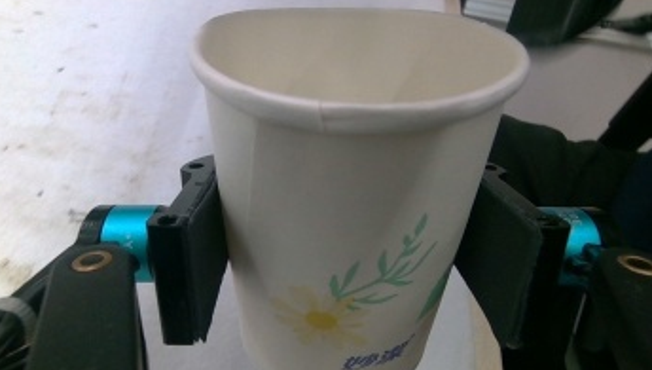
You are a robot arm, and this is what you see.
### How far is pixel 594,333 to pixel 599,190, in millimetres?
around 306 mm

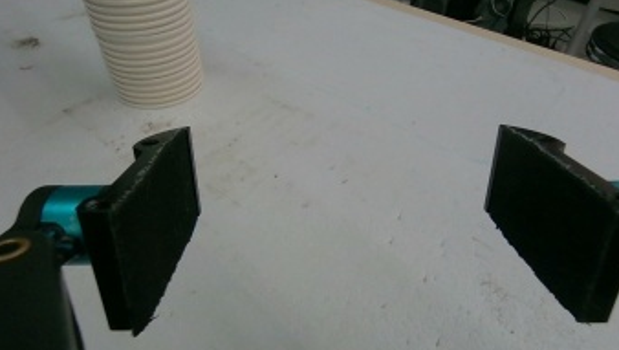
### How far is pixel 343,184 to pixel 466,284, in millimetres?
around 93 mm

